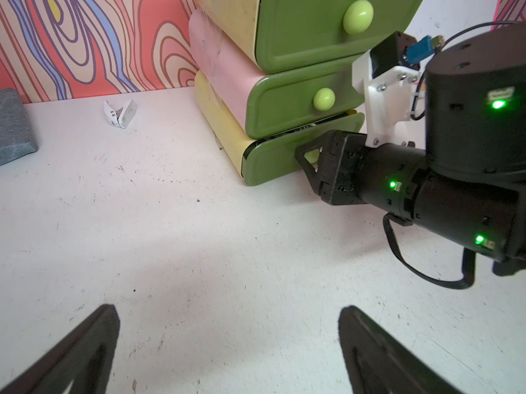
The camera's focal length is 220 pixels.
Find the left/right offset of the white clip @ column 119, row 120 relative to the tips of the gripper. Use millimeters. 196 millimeters left
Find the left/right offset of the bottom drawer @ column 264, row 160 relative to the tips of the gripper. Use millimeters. 41 millimeters right
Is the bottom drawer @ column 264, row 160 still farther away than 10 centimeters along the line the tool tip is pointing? yes
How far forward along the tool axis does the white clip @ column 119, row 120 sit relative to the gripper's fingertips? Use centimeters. 32.9 centimeters
